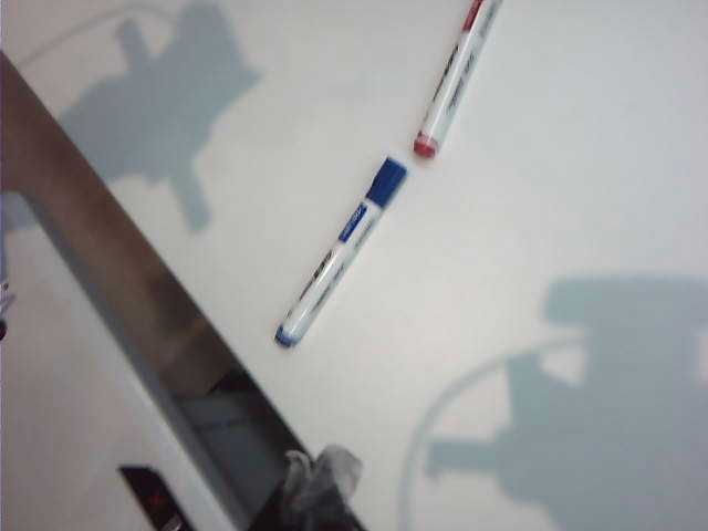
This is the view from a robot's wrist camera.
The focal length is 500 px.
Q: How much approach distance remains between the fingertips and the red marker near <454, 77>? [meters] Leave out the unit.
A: 0.281
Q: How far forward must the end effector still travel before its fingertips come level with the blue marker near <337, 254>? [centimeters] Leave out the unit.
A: 22.9
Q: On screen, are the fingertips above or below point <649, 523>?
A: above
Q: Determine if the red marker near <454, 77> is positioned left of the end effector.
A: no
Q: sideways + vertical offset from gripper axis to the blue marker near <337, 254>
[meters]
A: 0.011 left; 0.090 down
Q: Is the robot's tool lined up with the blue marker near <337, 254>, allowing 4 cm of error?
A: no
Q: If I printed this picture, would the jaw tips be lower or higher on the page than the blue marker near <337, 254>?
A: lower
